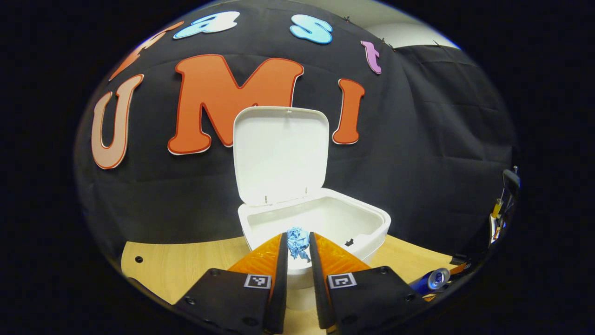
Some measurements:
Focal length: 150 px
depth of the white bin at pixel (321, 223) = 349 mm
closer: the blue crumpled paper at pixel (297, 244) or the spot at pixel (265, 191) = the blue crumpled paper at pixel (297, 244)
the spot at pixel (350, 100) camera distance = 454 mm
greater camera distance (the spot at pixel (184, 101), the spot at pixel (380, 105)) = the spot at pixel (380, 105)
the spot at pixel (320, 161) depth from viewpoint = 307 mm
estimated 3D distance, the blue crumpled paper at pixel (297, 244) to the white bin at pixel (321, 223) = 235 mm
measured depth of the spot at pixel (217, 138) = 336 mm
